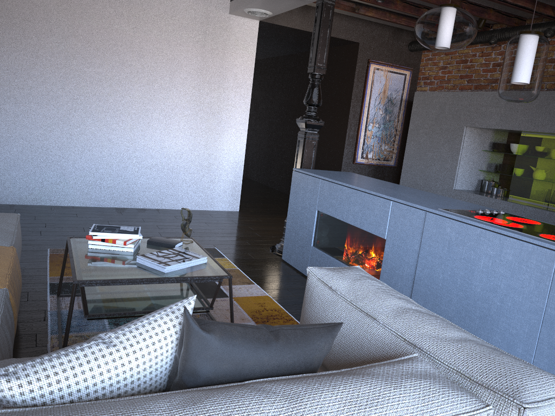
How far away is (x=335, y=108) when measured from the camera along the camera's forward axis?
7114 millimetres

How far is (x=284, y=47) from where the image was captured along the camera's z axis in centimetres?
786

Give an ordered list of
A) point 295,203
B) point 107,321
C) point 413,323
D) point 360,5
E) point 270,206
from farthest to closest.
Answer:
point 270,206 → point 360,5 → point 295,203 → point 107,321 → point 413,323

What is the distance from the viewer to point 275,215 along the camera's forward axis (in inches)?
250

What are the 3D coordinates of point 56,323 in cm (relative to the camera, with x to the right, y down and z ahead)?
(-119, 61, 260)

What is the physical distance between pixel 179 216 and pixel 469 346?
15.1 feet

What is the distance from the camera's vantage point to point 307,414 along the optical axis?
95cm

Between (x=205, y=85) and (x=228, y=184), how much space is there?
1.27 m

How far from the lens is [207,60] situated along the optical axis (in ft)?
19.0

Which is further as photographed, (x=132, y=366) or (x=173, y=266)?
(x=173, y=266)

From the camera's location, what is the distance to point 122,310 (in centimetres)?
241

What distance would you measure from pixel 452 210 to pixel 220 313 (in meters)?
1.51

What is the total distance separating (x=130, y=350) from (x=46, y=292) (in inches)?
89.7

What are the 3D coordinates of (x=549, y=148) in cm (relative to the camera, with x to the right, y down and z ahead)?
(275, -64, 486)

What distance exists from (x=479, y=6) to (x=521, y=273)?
409 centimetres

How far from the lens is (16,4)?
191 inches

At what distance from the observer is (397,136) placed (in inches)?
281

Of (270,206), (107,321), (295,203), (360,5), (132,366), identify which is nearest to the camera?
(132,366)

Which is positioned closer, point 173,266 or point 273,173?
point 173,266

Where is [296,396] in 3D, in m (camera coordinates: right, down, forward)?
(0.04, 0.39, 1.00)

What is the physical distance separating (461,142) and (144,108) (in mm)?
3657

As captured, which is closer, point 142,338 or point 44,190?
point 142,338

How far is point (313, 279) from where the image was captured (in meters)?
1.91
